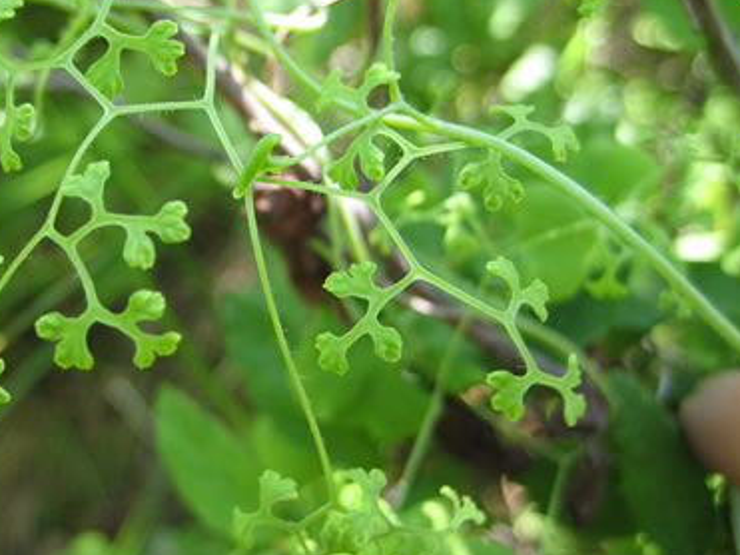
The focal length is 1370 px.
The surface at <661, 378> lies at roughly 0.25 m from the camera.
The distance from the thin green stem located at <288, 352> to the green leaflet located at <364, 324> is 0.01 m.
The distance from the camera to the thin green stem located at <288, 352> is 0.17 m.
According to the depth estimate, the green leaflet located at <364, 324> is 0.17 m from the camera.
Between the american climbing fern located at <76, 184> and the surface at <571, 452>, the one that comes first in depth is the american climbing fern located at <76, 184>.
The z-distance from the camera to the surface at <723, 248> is 0.24 m.
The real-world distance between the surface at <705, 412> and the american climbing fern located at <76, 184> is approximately 0.11 m.
